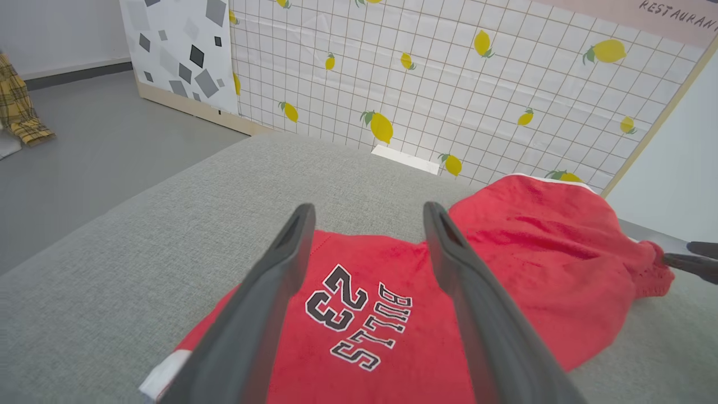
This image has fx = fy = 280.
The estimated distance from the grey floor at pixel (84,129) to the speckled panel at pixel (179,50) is 47.8 cm.
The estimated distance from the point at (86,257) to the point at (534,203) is 42.9 cm.
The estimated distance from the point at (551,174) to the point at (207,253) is 88.9 cm.
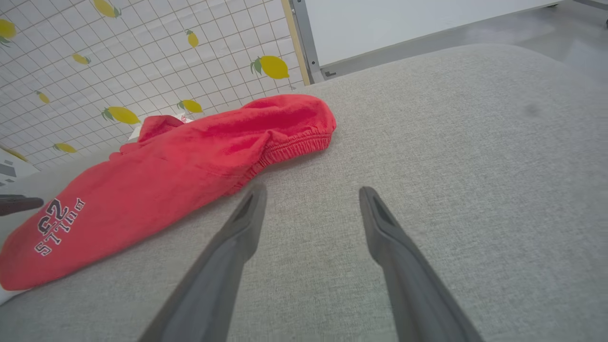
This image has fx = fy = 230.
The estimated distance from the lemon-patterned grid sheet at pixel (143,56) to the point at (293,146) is 78.6 cm.
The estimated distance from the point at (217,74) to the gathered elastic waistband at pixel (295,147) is 70.6 cm.
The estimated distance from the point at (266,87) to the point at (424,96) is 67.6 cm.
